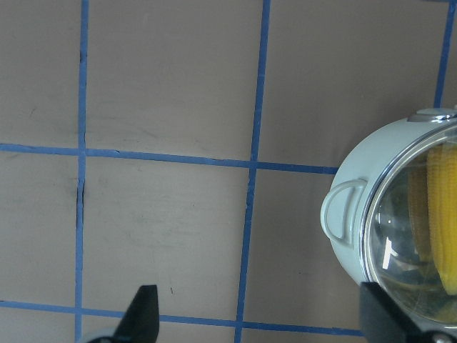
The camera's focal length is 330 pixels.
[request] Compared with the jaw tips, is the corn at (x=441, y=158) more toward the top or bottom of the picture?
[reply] top
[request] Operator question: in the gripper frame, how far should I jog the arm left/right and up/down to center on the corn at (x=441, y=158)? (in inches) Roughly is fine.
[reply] 9 in to the right, then 2 in up
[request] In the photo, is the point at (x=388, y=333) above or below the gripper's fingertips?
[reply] below
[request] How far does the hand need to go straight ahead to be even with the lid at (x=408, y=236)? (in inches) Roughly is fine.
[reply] 10 in
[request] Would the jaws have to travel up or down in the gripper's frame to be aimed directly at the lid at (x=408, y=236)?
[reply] down
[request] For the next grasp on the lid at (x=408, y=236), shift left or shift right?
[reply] right
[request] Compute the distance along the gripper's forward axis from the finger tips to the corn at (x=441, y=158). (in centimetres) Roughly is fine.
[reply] 22 cm
